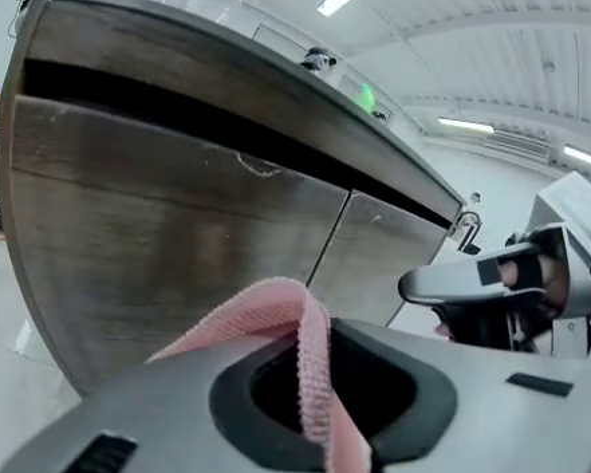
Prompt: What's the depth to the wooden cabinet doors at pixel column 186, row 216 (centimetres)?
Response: 19 centimetres

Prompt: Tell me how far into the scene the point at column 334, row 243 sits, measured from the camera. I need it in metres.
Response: 0.30 metres

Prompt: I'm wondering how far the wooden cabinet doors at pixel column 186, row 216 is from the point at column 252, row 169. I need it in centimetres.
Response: 8 centimetres

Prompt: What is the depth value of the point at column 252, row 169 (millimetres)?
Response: 197 millimetres

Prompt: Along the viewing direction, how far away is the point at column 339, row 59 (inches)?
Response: 116 inches

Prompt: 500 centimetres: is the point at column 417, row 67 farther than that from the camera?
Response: No

